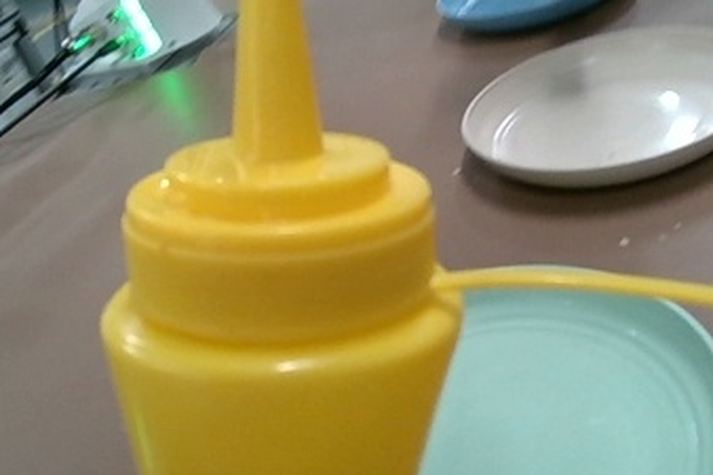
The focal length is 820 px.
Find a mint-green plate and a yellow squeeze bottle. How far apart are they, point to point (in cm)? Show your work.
Mint-green plate: pixel (583, 446), depth ≈ 33.2 cm
Yellow squeeze bottle: pixel (277, 330), depth ≈ 8.5 cm
Difference in the image plane ≈ 12.2 cm
Depth difference = 33.2 − 8.5 = 24.7 cm
Total distance = √(difference in the image plane² + depth difference²) = √(12.2² + 24.7²) = 27.5 cm
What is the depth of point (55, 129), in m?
0.953
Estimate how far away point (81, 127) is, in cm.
93.2
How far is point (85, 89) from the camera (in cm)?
105.5
